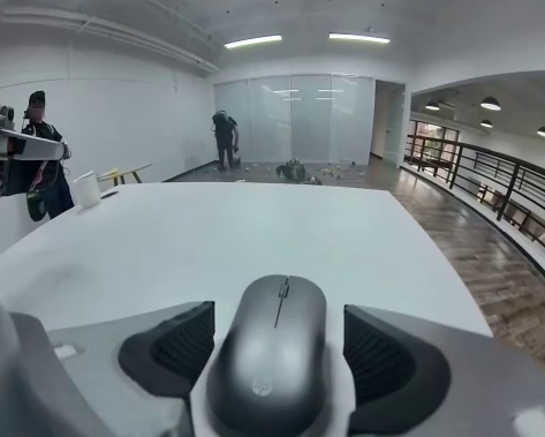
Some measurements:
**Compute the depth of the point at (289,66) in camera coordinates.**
337.2 centimeters.

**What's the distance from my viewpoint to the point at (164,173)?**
310.6 centimeters.

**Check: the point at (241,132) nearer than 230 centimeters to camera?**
No.

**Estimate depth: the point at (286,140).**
418.3 centimeters.

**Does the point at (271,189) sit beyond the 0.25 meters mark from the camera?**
Yes.

